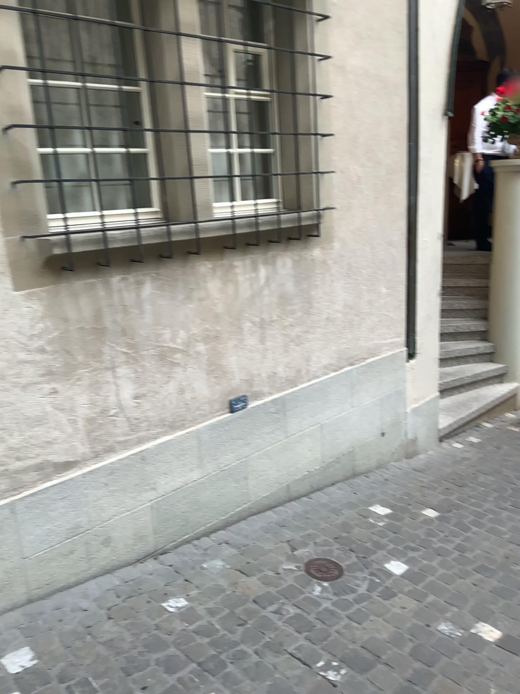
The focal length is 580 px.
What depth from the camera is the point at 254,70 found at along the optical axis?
304cm

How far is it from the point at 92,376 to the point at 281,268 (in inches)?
47.5

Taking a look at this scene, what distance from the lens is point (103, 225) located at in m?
2.39

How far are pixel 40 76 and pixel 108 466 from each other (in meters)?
1.59

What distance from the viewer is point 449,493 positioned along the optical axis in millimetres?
3645

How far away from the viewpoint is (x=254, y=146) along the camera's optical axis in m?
3.07

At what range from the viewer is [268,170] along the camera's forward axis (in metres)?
3.19

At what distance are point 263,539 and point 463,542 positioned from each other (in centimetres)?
108

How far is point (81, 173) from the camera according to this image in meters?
2.38

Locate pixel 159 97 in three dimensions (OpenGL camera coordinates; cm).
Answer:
(-44, 108, -257)

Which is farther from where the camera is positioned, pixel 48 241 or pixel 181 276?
pixel 181 276

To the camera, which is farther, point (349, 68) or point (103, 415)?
point (349, 68)

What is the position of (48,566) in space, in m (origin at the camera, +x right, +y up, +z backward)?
(-0.88, -0.95, -2.42)

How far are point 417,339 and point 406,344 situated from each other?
0.28 feet

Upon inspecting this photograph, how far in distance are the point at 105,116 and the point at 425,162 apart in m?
2.32

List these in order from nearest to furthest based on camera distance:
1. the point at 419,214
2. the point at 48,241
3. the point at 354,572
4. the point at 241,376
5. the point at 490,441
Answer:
the point at 48,241 → the point at 354,572 → the point at 241,376 → the point at 419,214 → the point at 490,441

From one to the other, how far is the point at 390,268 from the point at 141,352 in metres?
1.93

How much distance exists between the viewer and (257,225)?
2996mm

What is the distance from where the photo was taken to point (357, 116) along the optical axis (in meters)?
3.36

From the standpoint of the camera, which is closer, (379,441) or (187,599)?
(187,599)

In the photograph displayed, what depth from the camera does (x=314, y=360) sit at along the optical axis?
3432 millimetres

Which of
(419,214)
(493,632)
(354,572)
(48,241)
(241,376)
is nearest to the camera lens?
(48,241)

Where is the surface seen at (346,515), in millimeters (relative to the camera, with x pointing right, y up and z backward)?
(497, -994, -3260)
